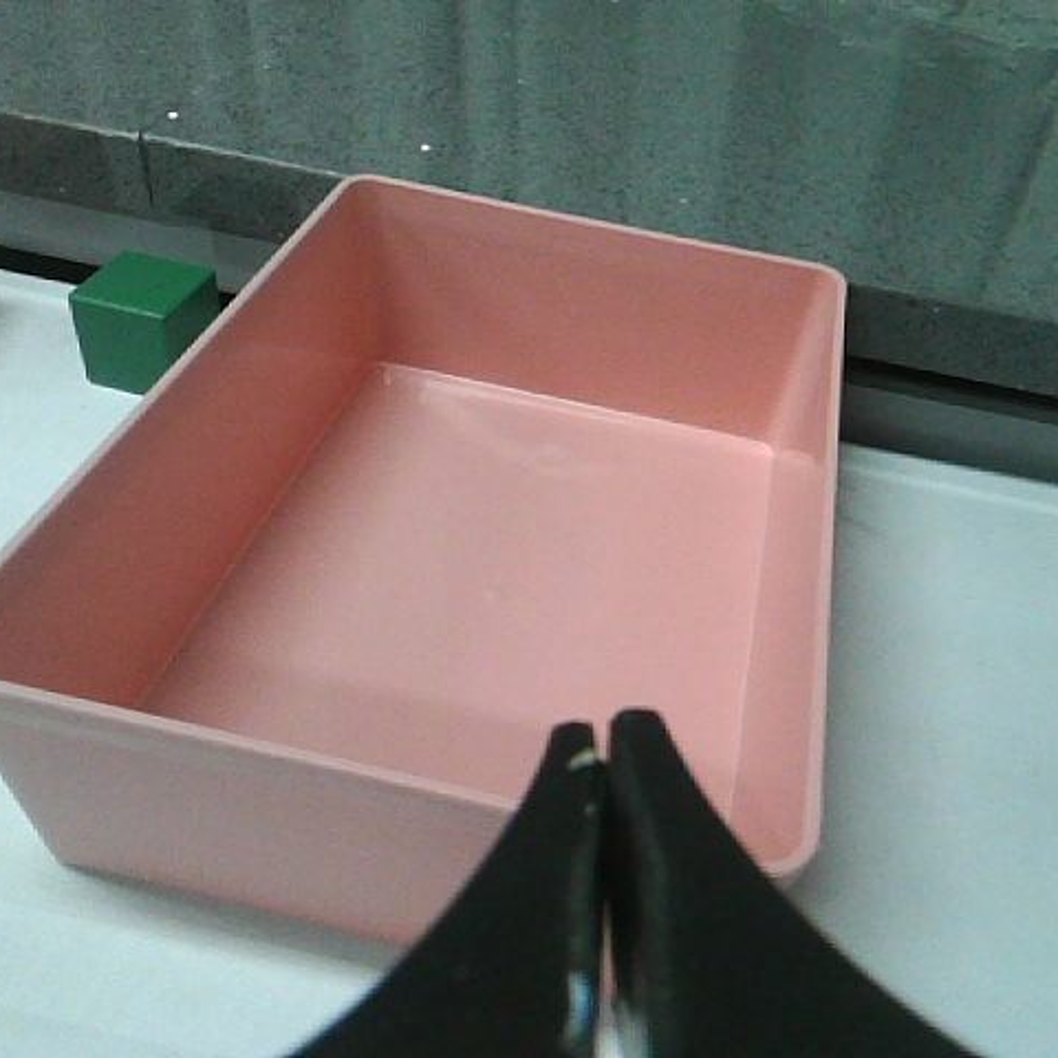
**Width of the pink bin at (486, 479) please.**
Approximately 0.239 m.

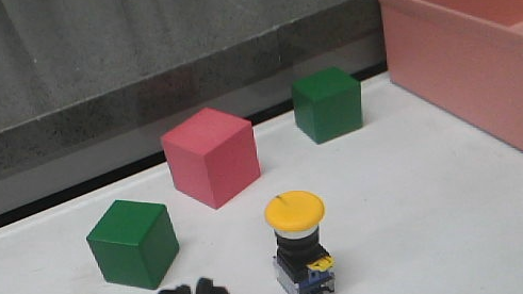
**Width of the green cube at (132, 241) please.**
Approximately 0.075 m.

